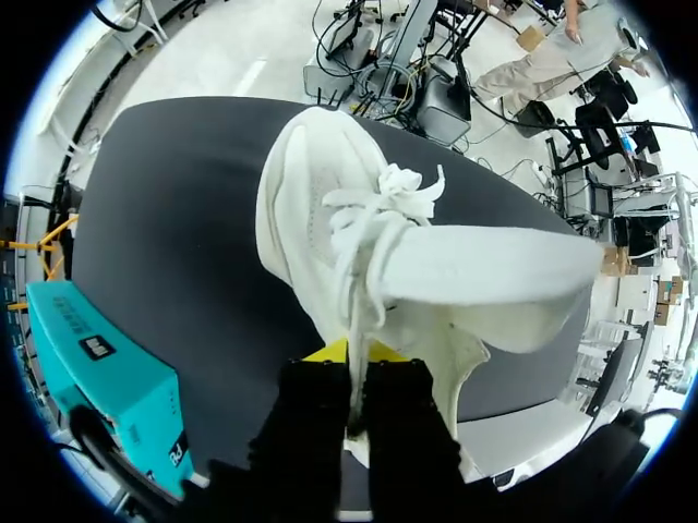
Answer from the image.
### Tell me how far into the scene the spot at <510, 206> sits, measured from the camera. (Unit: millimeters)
Close to 300 mm.

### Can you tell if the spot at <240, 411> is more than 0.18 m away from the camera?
yes

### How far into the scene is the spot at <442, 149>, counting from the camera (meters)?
0.29 m, roughly.

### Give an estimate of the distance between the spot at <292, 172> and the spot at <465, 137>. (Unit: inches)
Estimated: 54 in.

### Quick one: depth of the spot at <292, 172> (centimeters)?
Maybe 14 cm.

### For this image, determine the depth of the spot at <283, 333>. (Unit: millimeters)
248 mm, roughly.

